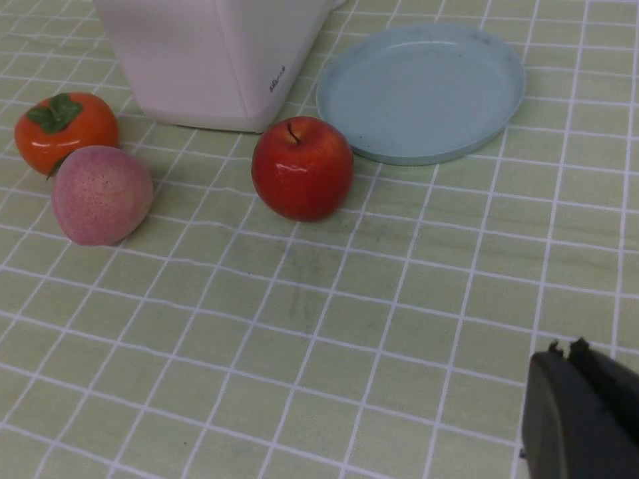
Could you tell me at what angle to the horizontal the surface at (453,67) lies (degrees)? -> 0°.
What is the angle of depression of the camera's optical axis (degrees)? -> 50°.
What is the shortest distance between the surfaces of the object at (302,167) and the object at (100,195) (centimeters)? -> 9.2 centimetres.
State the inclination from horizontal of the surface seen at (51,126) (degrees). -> 10°.
